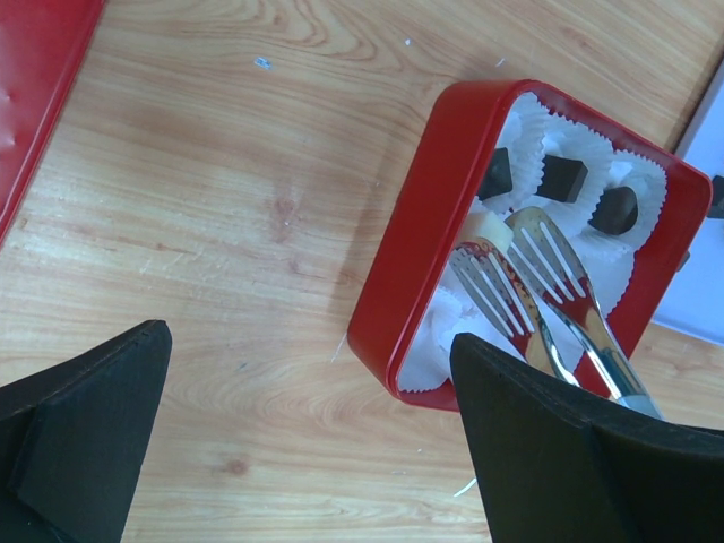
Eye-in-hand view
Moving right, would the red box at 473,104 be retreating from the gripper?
Yep.
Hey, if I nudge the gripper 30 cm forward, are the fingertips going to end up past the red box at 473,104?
Yep.
